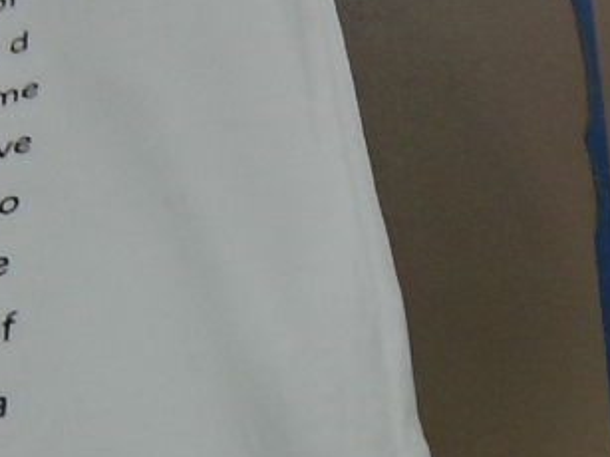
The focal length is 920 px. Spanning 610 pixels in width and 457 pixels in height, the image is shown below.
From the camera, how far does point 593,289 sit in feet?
1.213

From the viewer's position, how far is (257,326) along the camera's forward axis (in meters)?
0.267

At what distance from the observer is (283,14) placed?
31.0cm

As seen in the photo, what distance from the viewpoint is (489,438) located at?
34.9 cm

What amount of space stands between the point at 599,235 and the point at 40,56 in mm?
221

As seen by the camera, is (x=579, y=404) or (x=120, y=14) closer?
(x=120, y=14)

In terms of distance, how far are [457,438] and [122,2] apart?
19.9 cm

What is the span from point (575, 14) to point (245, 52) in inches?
6.76

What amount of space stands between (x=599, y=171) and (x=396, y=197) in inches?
3.30

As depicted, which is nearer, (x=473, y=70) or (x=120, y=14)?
(x=120, y=14)

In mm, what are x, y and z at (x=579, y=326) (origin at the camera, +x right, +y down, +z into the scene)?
(110, 39, 363)

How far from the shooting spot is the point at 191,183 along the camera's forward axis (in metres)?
0.289

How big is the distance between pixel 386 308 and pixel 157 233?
76 mm

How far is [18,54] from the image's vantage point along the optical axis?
0.316m

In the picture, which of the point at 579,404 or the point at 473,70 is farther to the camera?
the point at 473,70

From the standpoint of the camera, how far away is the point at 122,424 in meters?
0.266

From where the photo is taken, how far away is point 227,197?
285mm

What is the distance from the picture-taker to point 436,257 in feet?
1.223

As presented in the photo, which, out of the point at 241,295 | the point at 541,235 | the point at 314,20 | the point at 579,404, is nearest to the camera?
the point at 241,295

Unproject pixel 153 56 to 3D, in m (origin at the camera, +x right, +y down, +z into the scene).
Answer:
(-0.048, -0.055, 0.305)

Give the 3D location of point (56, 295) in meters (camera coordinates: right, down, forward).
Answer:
(-0.076, 0.021, 0.286)

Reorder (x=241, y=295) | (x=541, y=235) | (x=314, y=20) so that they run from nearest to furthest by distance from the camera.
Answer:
(x=241, y=295), (x=314, y=20), (x=541, y=235)

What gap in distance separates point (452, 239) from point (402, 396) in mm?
137
